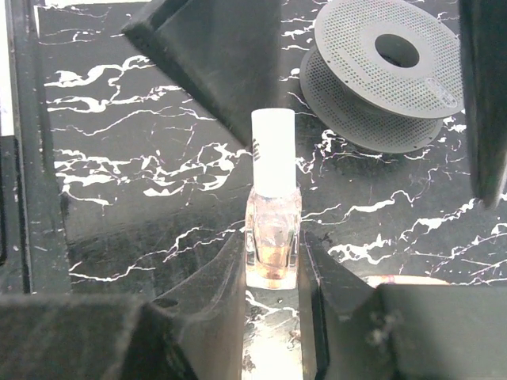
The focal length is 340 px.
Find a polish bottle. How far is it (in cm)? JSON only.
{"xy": [275, 197], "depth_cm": 12.4}
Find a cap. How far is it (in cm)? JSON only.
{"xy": [272, 120], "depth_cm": 11.6}
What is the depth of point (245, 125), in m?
0.14
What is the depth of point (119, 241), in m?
0.29
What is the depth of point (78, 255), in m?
0.28
